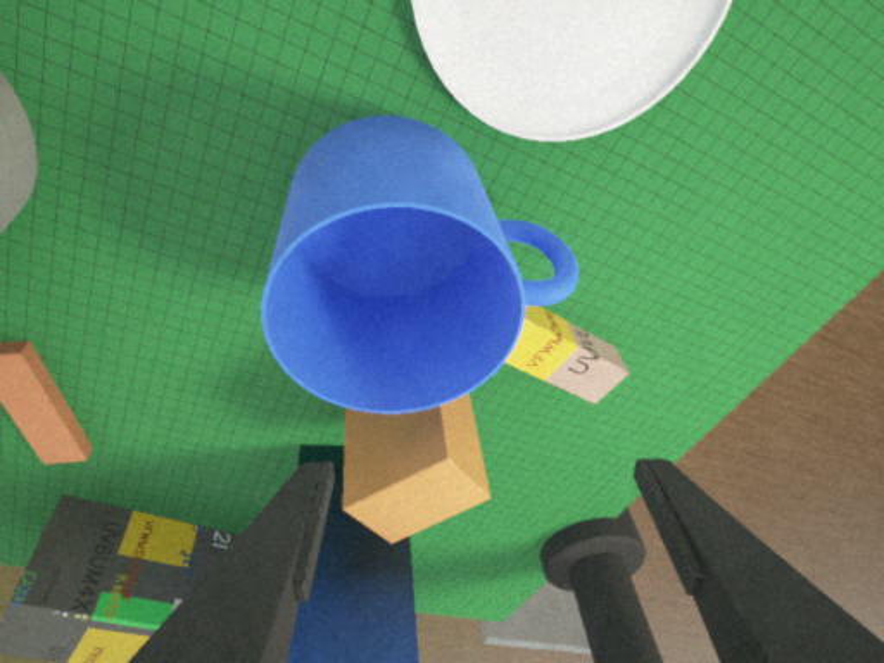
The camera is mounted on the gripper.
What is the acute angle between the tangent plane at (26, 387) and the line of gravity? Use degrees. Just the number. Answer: 89
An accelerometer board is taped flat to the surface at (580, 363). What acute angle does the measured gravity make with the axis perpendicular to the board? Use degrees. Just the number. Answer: 0
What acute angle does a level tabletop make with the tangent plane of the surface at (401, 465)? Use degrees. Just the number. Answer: 90
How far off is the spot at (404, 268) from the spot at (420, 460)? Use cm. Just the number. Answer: 9.7
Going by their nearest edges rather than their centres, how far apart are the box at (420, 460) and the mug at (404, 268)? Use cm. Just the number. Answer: 3.5
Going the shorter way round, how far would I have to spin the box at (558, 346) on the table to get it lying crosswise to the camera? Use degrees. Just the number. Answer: 34
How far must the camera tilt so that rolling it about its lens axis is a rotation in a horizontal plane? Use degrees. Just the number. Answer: 39
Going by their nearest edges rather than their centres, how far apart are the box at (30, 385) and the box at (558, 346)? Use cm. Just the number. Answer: 24.5
